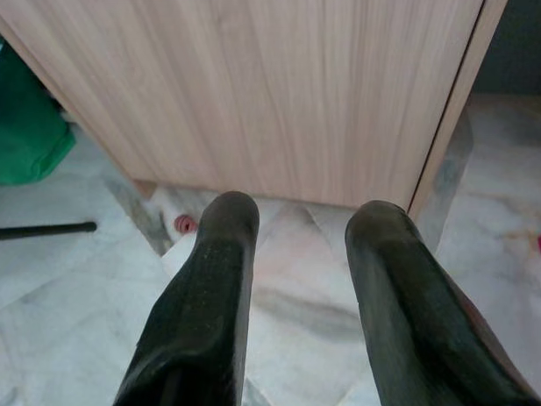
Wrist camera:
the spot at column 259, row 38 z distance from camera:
15 inches.
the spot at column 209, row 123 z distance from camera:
21 inches.
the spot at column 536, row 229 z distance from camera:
26 inches.
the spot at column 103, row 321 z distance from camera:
27 inches.
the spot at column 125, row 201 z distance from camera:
33 inches.
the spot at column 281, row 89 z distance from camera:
17 inches.
